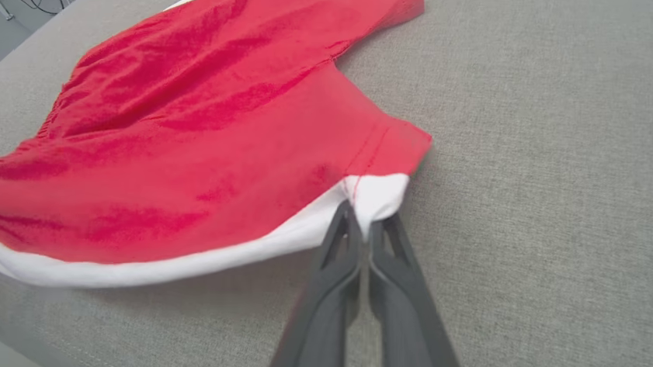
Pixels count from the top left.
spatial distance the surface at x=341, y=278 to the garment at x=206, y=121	8.1 inches
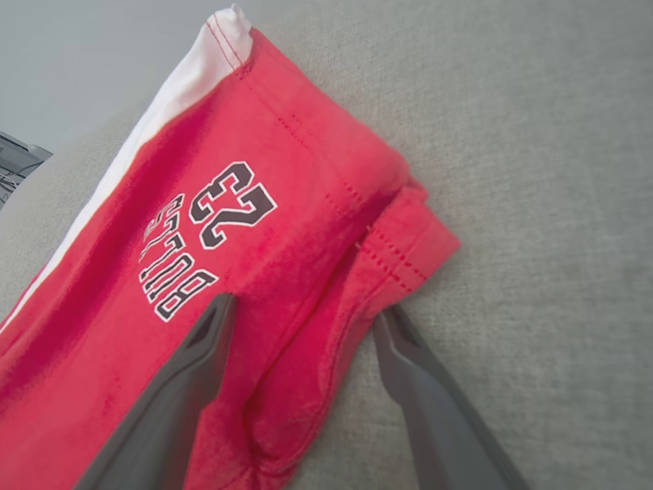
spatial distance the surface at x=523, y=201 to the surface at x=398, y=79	3.2 inches
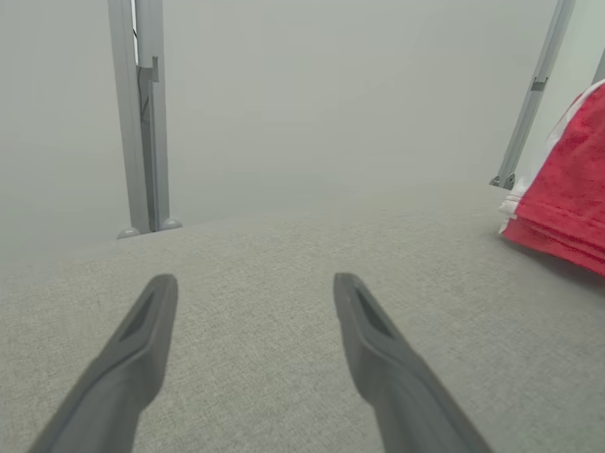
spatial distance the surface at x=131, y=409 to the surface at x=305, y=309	7.5 inches
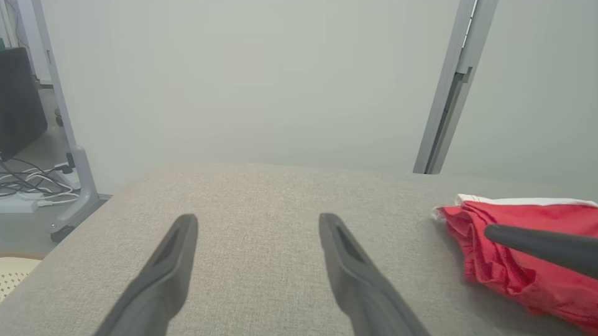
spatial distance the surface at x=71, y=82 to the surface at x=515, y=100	41.8 inches
